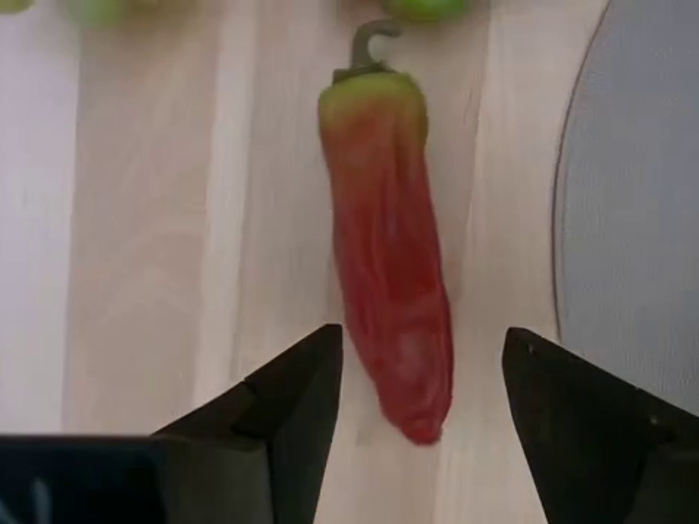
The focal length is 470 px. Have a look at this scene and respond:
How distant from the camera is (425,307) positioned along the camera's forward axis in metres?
0.152

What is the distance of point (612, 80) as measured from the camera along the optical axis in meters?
0.169

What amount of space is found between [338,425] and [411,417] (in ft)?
0.104

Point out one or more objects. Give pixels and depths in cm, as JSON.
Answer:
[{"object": "red pepper", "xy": [386, 253], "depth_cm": 15.1}]

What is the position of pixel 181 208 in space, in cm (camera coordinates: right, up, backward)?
(-6.1, 1.9, -17.6)

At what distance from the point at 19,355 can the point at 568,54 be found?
0.757 ft

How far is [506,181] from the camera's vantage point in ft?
0.561

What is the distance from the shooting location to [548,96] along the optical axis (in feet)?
0.558

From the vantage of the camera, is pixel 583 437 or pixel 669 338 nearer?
pixel 583 437

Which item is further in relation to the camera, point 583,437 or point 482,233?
point 482,233

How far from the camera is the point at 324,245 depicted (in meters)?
0.174

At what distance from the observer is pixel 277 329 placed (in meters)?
0.175

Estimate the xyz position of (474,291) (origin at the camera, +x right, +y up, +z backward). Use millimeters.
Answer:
(46, -11, -172)

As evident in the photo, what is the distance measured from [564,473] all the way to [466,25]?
15.6 centimetres

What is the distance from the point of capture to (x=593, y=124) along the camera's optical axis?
16.9 cm

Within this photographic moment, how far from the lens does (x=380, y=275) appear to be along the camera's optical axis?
0.497 feet

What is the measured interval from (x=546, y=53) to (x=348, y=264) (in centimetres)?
10.8
